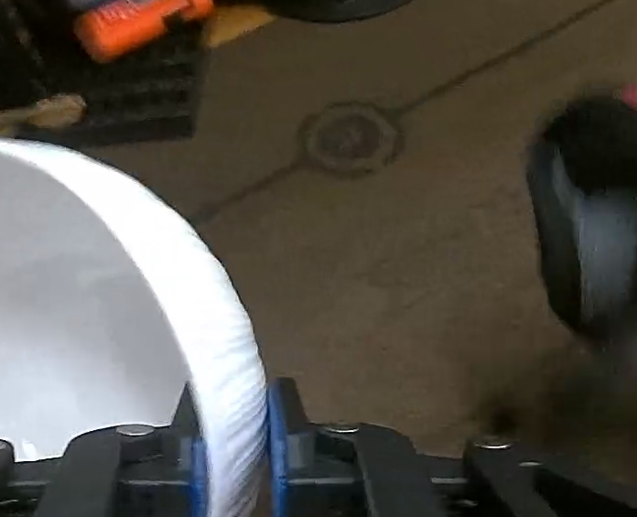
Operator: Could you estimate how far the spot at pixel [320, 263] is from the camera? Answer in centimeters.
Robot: Looks like 24.4 cm.
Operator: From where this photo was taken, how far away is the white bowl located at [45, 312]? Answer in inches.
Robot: 6.4 in, roughly.
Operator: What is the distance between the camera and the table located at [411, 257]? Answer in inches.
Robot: The camera is 9.5 in from the table located at [411, 257].
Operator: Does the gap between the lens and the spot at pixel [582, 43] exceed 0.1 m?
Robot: yes
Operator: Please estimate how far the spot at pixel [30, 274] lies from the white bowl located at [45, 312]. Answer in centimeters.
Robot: ~1.1 cm
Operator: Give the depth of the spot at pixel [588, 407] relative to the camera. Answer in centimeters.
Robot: It's 20.2 cm away.
